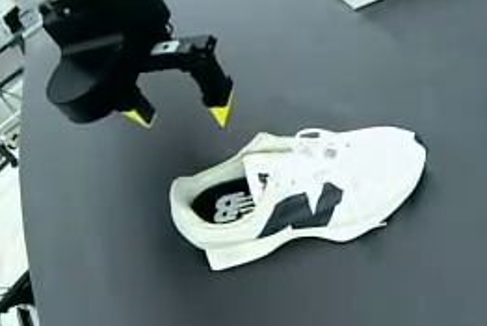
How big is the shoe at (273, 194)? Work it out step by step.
Physical span ≈ 28.3 cm
Opposite edges: (172, 217), (424, 160)
Span in pixels = sqrt((424 - 172)^2 + (217 - 160)^2) = 258 px
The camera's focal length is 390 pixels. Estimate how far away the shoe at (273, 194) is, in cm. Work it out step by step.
Distance = focal length * physical span / span in pixels = 390 * 28.3 / 258 = 42.8 cm
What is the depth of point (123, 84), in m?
0.24
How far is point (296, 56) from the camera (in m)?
0.58
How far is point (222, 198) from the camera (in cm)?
43.1
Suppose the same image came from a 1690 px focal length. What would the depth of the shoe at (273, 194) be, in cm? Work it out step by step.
Distance = focal length * physical span / span in pixels = 1690 * 28.3 / 258 = 185.4 cm
